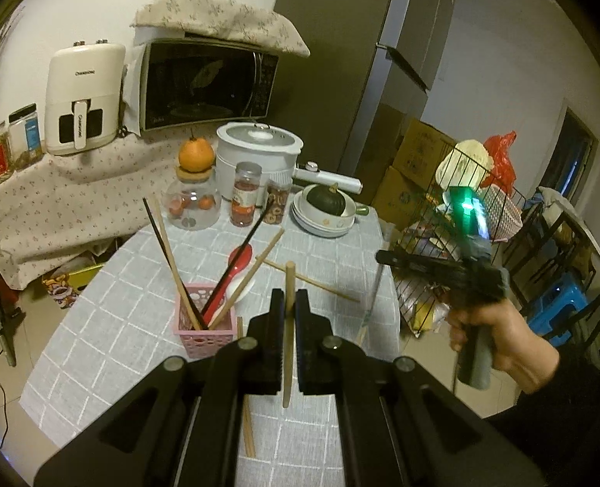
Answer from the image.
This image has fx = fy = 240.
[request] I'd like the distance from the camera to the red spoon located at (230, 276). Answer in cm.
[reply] It's 29.6 cm away.
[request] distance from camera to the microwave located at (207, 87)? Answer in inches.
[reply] I'd estimate 20.3 in.
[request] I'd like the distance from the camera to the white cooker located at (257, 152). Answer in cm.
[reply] I'd estimate 51.3 cm.
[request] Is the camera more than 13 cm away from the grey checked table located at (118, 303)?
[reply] yep
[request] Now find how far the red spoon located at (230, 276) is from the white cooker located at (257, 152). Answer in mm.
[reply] Roughly 332 mm.
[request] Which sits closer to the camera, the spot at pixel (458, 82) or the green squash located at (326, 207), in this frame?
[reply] I'd say the green squash located at (326, 207).
